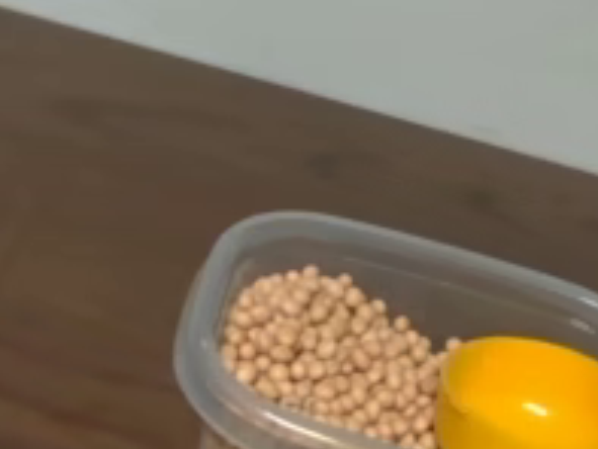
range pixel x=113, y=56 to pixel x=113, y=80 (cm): 3.5
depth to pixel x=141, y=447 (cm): 33.0
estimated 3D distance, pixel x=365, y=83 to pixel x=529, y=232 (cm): 14.7
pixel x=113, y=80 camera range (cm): 56.6
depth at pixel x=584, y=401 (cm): 29.7
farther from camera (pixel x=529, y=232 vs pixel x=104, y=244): pixel x=529, y=232
